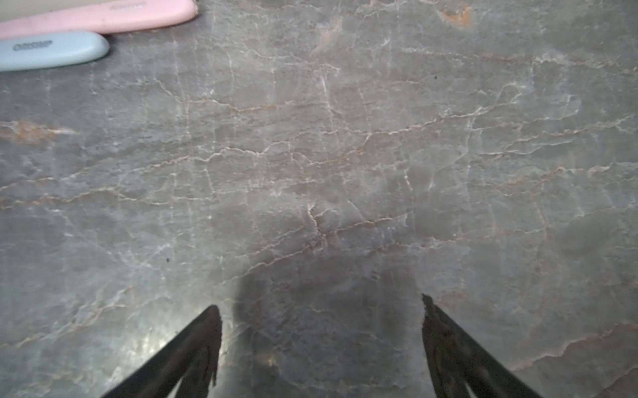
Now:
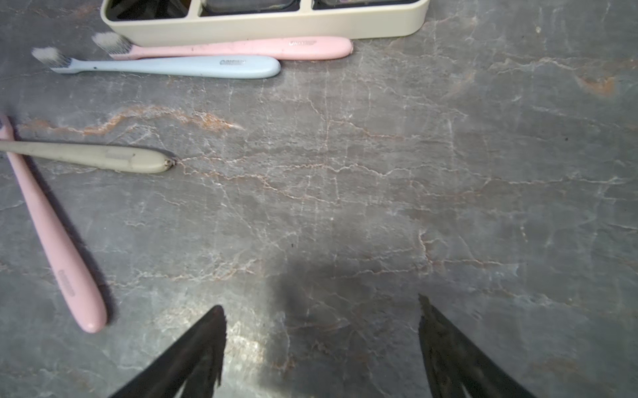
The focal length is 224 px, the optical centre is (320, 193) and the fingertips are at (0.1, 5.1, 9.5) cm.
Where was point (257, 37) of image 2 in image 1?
[63, 7]
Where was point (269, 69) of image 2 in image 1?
[92, 48]
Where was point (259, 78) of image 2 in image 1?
[83, 62]
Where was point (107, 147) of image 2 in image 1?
out of view
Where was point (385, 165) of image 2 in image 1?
[261, 141]
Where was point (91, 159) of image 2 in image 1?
out of view
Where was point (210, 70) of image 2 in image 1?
[3, 61]
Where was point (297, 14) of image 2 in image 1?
out of view
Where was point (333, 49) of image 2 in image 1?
[172, 11]
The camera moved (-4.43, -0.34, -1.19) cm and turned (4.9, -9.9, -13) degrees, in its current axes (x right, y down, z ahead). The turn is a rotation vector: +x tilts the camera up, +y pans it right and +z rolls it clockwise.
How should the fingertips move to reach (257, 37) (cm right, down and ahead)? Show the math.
Same point in image 1: (63, 7)
Lens distortion: small
Without the rotation = (63, 7) rotated by (-4.9, 9.9, 13) degrees = (185, 22)
Parallax in x = 185 − 257 = -72 px
Pixels from centre = 185 − 320 = -135 px
Depth = (focal length × move right − pixels from centre × move ahead) ÷ parallax = (224 × (-4.43) − (-135) × (-1.19)) ÷ (-72) = (-992.32 − 160.65) ÷ (-72) = -1152.97 ÷ (-72) = 16.0 cm
Right of the camera ≈ -4.6 cm
Down from the camera ≈ -10.4 cm
Offset = (right, down, depth) − fingertips = (-4.6, -10.4, 16.0) − (0.1, 5.1, 9.5) = (-4.7, -15.5, 6.5) cm
Would the fingertips close on that exact spot? no
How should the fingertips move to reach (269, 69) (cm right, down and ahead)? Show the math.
Same point in image 1: (92, 48)
Lens distortion: small
Without the rotation = (92, 48) rotated by (-4.9, 9.9, 13) degrees = (196, 55)
Parallax in x = 196 − 269 = -73 px
Pixels from centre = 196 − 320 = -124 px
Depth = (focal length × move right − pixels from centre × move ahead) ÷ parallax = (224 × (-4.43) − (-124) × (-1.19)) ÷ (-73) = (-992.32 − 147.56) ÷ (-73) = -1139.88 ÷ (-73) = 15.6 cm
Right of the camera ≈ -3.5 cm
Down from the camera ≈ -8.1 cm
Offset = (right, down, depth) − fingertips = (-3.5, -8.1, 15.6) − (0.1, 5.1, 9.5) = (-3.6, -13.2, 6.1) cm
Would the fingertips close on that exact spot? no
